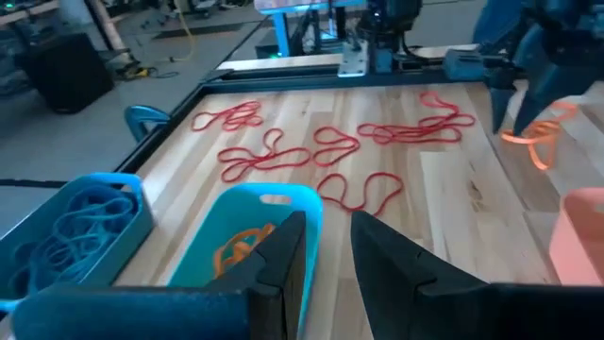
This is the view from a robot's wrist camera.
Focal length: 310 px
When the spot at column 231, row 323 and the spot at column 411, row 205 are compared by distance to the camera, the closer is the spot at column 231, row 323.
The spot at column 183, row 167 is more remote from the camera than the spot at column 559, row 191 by 0.131 metres.
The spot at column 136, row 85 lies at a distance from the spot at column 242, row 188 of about 3.497 metres.
